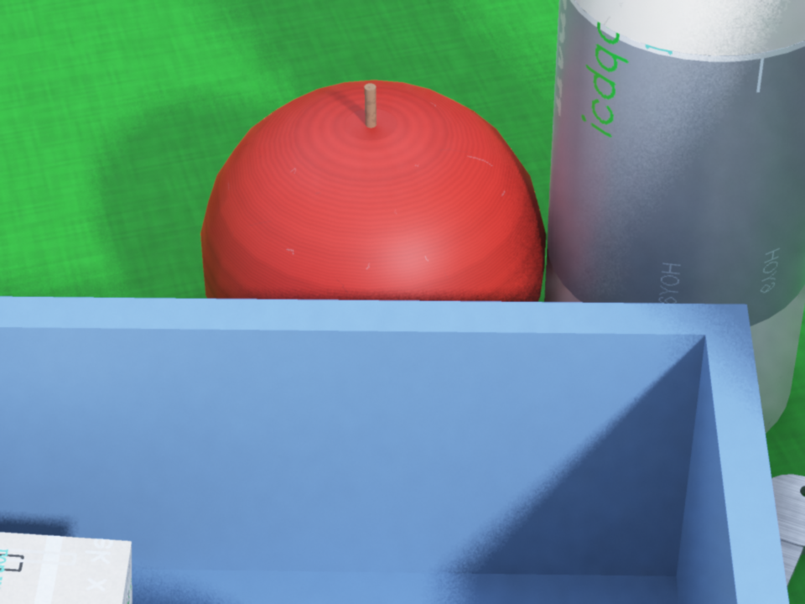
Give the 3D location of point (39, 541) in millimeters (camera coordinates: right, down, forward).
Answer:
(-71, 47, 423)

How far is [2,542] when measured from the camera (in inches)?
16.61

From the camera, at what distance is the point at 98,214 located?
0.56 meters

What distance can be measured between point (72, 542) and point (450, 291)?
9.9 cm

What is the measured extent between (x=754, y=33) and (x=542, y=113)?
18.0 centimetres

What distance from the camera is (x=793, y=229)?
0.46 m

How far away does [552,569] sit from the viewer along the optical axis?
468 mm

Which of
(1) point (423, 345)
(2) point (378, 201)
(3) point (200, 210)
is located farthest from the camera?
(3) point (200, 210)

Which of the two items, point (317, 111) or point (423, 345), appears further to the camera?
point (317, 111)

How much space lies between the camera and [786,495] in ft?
1.60

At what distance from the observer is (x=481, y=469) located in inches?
17.60

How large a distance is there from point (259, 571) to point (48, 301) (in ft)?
0.27

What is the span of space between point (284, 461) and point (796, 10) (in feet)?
0.45

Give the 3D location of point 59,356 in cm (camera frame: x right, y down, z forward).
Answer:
(-6.8, 1.1, 42.8)

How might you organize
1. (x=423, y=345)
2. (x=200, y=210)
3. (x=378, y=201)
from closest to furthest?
(x=423, y=345) < (x=378, y=201) < (x=200, y=210)

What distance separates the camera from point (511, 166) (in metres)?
0.48

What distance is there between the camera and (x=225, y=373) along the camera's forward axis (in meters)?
0.43

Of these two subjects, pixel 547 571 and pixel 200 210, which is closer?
pixel 547 571

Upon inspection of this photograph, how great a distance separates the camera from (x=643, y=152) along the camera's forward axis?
44.1 cm

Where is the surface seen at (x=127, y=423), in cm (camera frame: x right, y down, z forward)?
(-5.6, 2.5, 44.0)

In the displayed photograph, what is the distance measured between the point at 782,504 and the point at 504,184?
96mm

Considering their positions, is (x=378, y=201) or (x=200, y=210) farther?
(x=200, y=210)

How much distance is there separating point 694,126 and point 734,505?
0.279 ft
